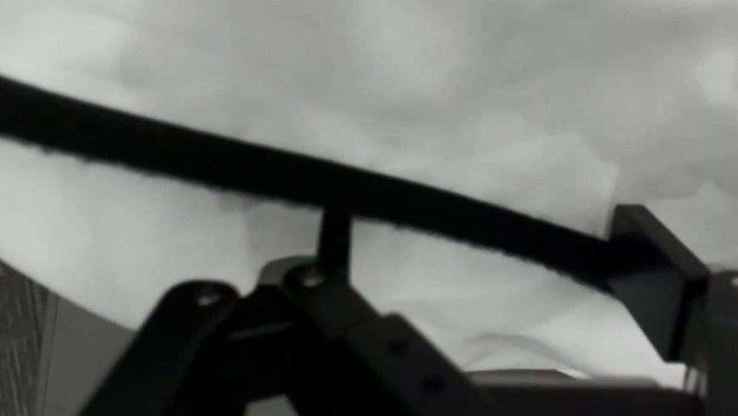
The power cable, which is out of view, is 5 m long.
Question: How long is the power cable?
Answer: The power cable is 5 m long.

Question: the depth at the surface at (x=238, y=215) in m? Answer in JSON.
Answer: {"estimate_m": 0.150}

Question: From the camera's point of view, is the surface at (x=196, y=117) more than 0.3 metres away? Answer in JSON.
Answer: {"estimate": false}

Question: What's the range from the camera to the black strip near (x=171, y=149) in m? Answer in JSON.
Answer: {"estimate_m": 0.139}

Question: I'd like the distance from the camera to the surface at (x=427, y=92). (in m) Answer in JSON.
Answer: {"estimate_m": 0.138}

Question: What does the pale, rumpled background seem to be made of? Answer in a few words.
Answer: Possibly thin fabric or plastic sheeting

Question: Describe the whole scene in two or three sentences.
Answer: A long, dark, slightly curved strip with a rough lower edge slopes down from the left towards an angular dark piece on the right. Below it are dark, jointed mechanical parts, probably belonging to the gripper. Behind everything is a pale, blurry, rumpled surface, and the picture looks almost colourless.

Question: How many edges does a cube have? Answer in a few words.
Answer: Twelve edges

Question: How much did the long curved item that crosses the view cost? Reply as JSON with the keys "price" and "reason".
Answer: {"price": null, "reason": "The price can't be told from the photo."}

